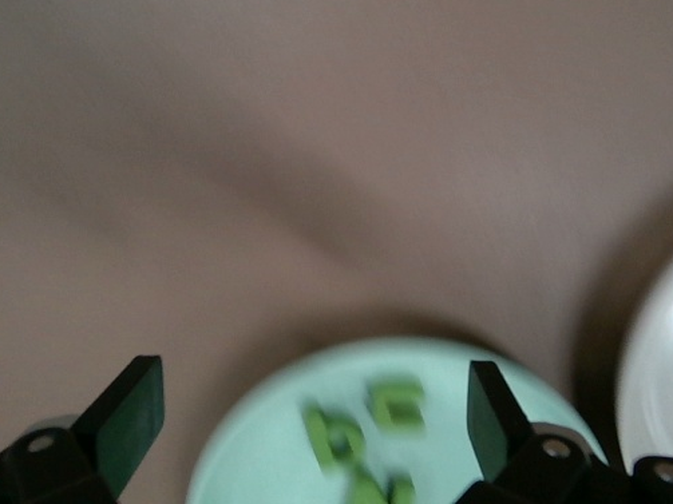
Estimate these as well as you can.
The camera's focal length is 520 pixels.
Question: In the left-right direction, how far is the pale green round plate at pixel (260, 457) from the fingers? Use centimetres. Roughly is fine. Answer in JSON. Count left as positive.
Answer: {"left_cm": 3}

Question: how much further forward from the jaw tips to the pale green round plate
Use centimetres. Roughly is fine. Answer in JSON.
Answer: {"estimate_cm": 7}

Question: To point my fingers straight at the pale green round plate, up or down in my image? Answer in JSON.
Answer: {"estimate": "down"}

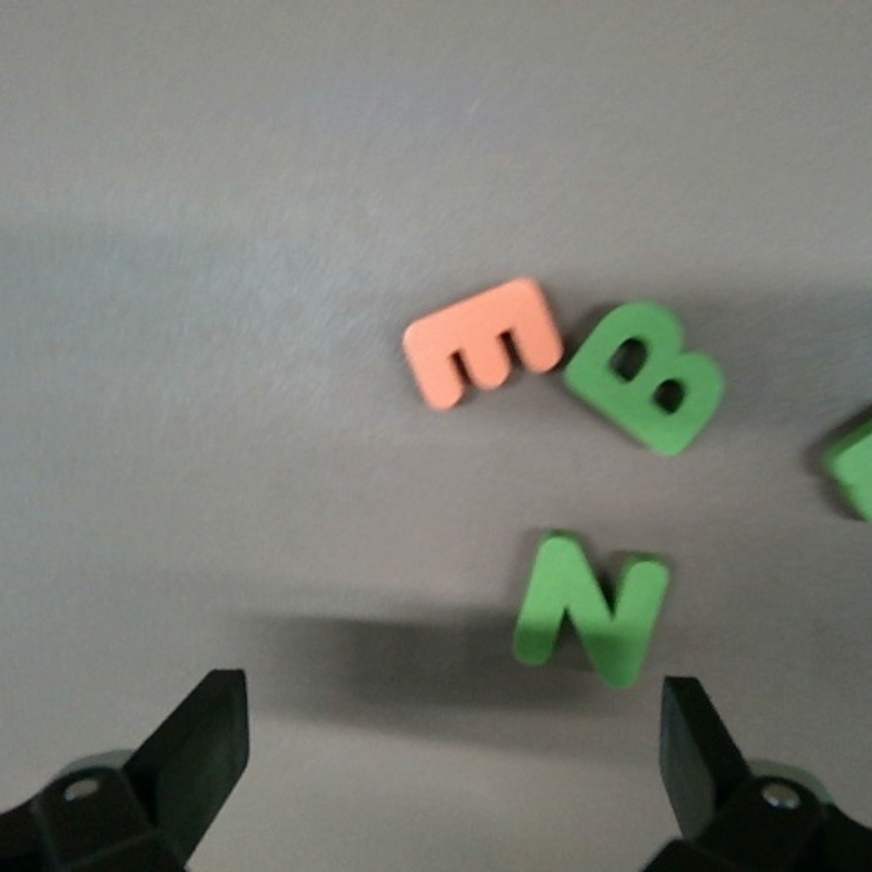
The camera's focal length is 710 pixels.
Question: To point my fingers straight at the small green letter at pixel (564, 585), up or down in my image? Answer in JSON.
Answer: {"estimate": "up"}

